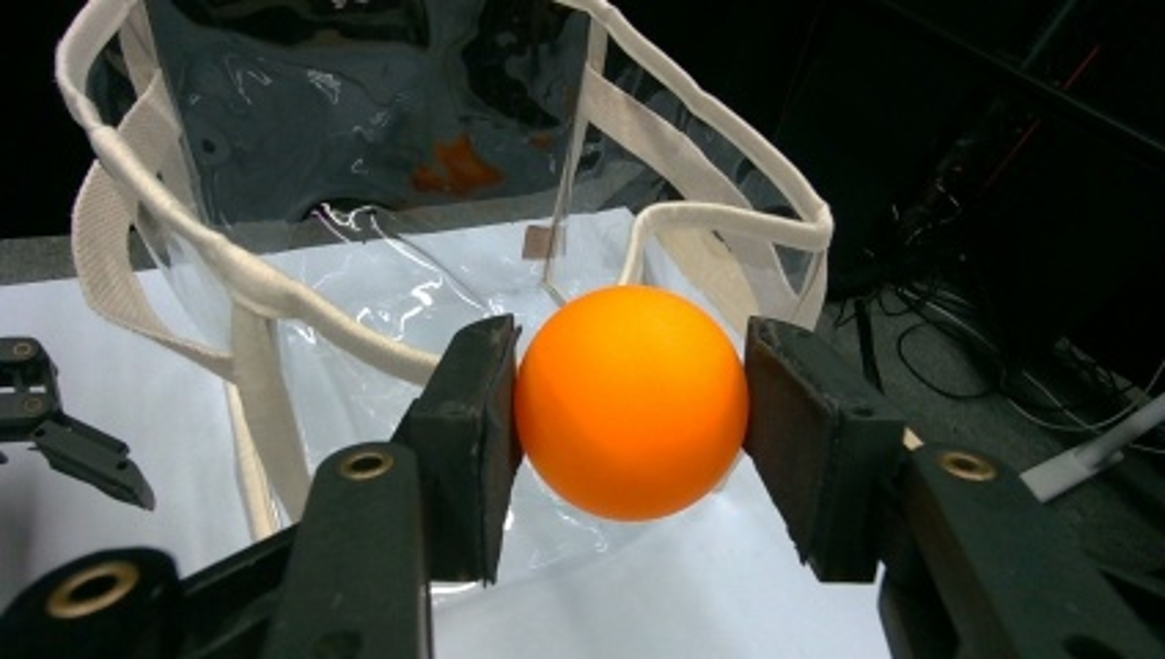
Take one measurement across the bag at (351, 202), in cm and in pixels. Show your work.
True size ~ 23.4 cm
Endpoints: (88, 302), (686, 75)
Apparent size = sqrt((686 - 88)**2 + (302 - 75)**2) = 640 px
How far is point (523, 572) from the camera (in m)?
0.30
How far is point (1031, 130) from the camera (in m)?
1.54
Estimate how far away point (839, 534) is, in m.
0.07
